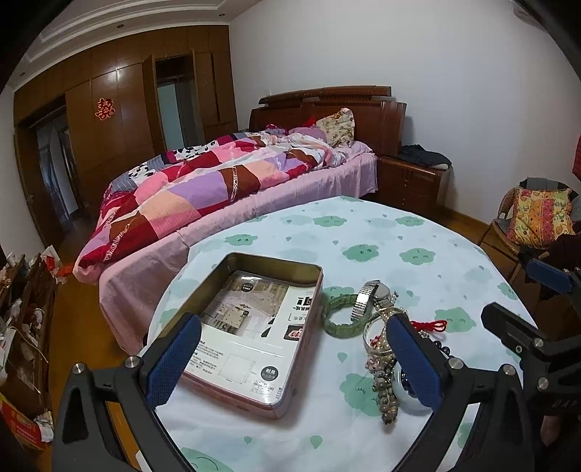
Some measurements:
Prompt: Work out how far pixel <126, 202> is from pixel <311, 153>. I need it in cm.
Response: They're about 115.6cm apart.

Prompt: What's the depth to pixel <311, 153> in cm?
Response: It's about 134.3cm away.

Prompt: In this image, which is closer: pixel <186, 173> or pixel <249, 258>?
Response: I'd say pixel <249, 258>.

